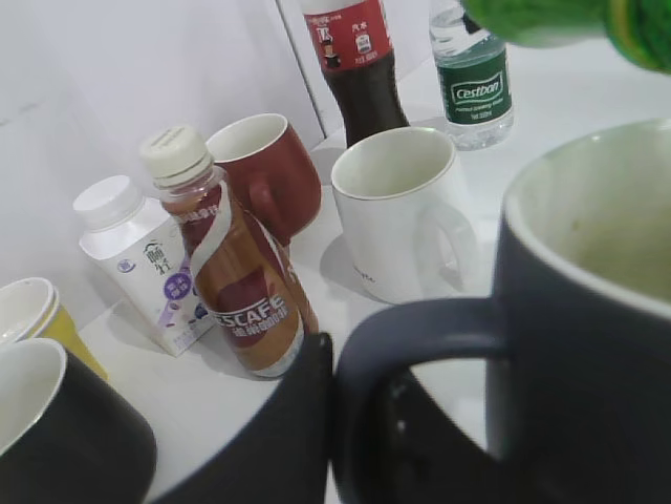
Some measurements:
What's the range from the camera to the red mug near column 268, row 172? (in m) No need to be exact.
0.41
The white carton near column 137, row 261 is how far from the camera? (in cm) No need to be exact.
33
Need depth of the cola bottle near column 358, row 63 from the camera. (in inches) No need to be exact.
16
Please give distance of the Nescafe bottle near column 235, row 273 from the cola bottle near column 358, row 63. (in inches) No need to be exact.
8
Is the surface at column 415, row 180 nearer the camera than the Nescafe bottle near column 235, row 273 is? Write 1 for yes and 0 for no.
0
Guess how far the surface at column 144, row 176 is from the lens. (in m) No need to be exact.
0.45
